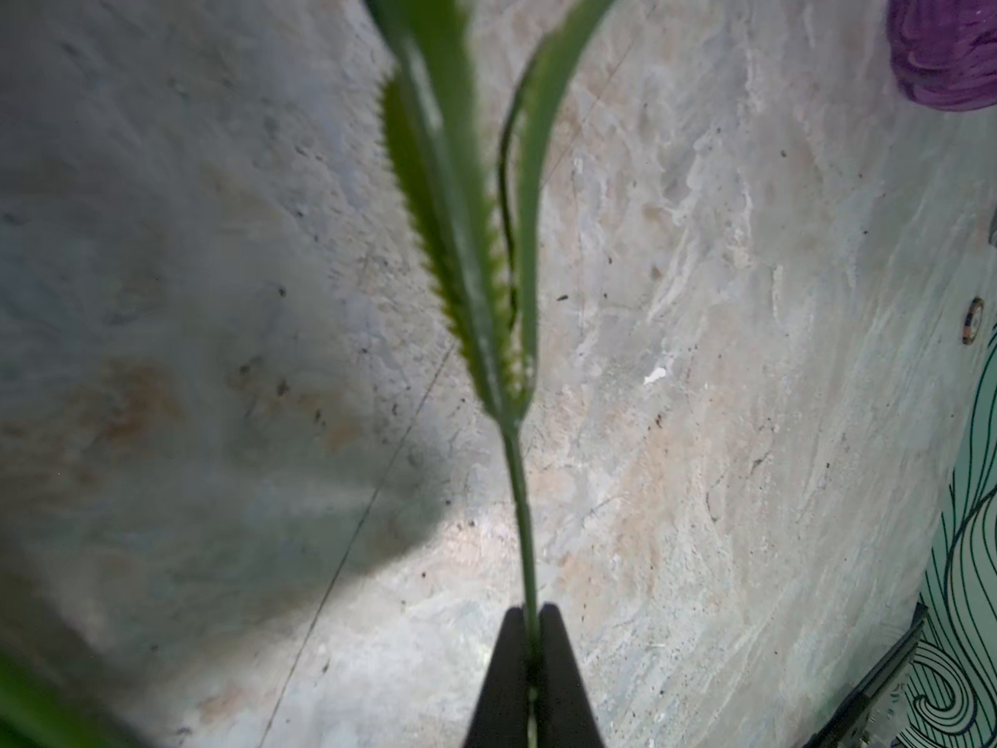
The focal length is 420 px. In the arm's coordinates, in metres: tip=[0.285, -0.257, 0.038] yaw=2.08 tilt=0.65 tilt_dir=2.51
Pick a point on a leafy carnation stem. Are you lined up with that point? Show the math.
Leafy carnation stem: pixel (529, 543)
Where the gripper would land if lowered vertically: (471, 550)
Offset right in the image: about 0.015 m
Offset up in the image: about 0.001 m
Image right, in the arm's axes = (cos(yaw), sin(yaw)) = (cos(2.08), sin(2.08)) = (-0.487, 0.873)
Image up, in the arm's axes = (-sin(yaw), cos(yaw)) = (-0.873, -0.487)
Move = offset right * image right + offset up * image up = 0.015 * (-0.487, 0.873) + 0.001 * (-0.873, -0.487) = (-0.008, 0.013) m
Target = tip + move = (0.285, -0.257) + (-0.008, 0.013) = (0.277, -0.244) m
Length of the move = sqrt((-0.008)^2 + 0.013^2) = 0.015 m
Lined up (within 0.02 m)? 0.015 < 0.02, so yes
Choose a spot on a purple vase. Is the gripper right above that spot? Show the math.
Purple vase: pixel (977, 53)
Where the gripper would land if lowered vertically: (471, 550)
Offset right in the image: about 0.232 m
Offset up in the image: about 0.160 m
Image right, in the arm's axes = (cos(yaw), sin(yaw)) = (cos(2.08), sin(2.08)) = (-0.487, 0.873)
Image up, in the arm's axes = (-sin(yaw), cos(yaw)) = (-0.873, -0.487)
Move = offset right * image right + offset up * image up = 0.232 * (-0.487, 0.873) + 0.160 * (-0.873, -0.487) = (-0.253, 0.125) m
Target = tip + move = (0.285, -0.257) + (-0.253, 0.125) = (0.032, -0.132) m
Length of the move = sqrt((-0.253)^2 + 0.125^2) = 0.282 m
Lined up (within 0.02 m)? 0.282 >= 0.02, so no
